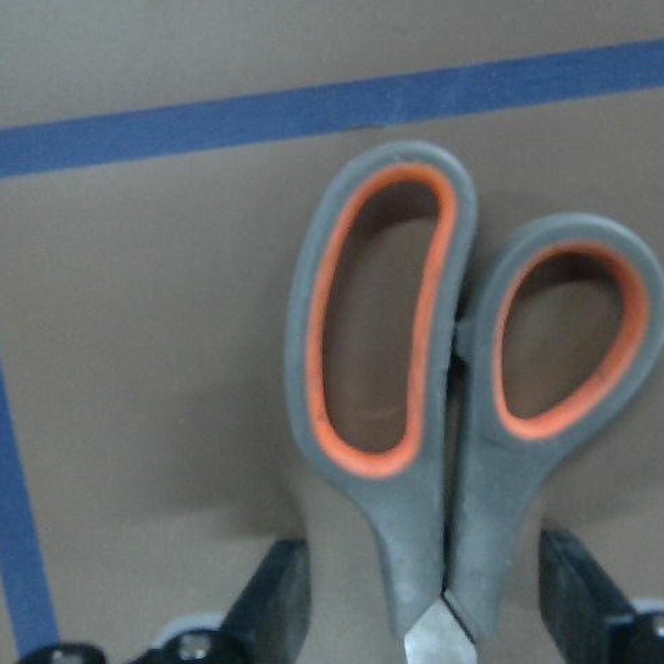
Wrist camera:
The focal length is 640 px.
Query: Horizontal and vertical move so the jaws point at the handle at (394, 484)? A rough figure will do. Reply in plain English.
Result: Translate 0.01 m left and 0.03 m up.
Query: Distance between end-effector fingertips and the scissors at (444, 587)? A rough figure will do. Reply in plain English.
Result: It's 0.02 m.
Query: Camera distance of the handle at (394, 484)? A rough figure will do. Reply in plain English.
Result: Around 0.13 m.
